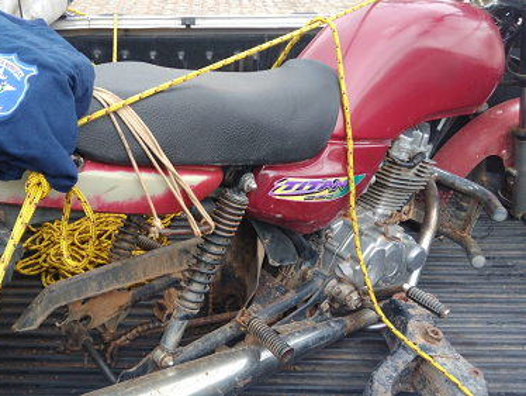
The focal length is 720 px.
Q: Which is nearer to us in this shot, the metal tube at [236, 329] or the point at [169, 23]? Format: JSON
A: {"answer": "metal tube at [236, 329]"}
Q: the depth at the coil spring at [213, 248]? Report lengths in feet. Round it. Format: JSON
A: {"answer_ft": 4}
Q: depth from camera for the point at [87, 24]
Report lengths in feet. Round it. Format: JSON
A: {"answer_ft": 6}
